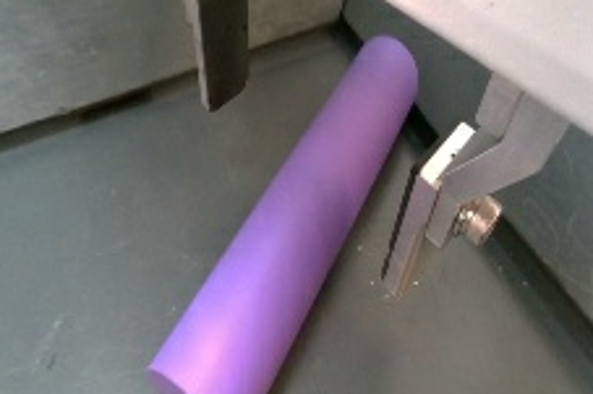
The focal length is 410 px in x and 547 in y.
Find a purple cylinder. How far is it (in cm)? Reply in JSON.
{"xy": [225, 353], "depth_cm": 11.4}
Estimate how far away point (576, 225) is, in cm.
14.7
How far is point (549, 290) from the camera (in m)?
0.156
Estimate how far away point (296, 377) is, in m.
0.144
